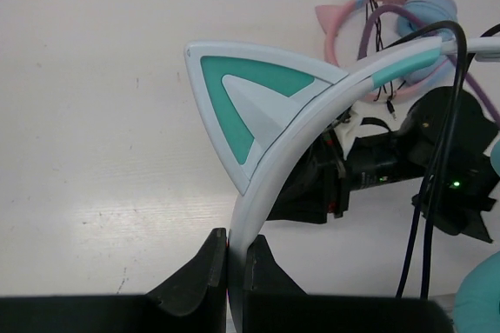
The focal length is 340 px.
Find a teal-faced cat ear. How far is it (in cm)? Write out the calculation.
Position in the image: (250, 89)
Opposite edges: (190, 43), (286, 127)
Span in the image = sqrt((286 - 190)^2 + (127 - 43)^2) = 128 px
Real span ≈ 4.0 cm
Distance from the camera = focal length * real span / span in the image = 340 * 4.0 / 128 = 10.6 cm
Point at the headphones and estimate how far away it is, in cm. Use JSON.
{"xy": [266, 101], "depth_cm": 11.2}
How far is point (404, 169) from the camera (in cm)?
36.0
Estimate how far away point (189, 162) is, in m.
0.523
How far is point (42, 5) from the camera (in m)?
0.536
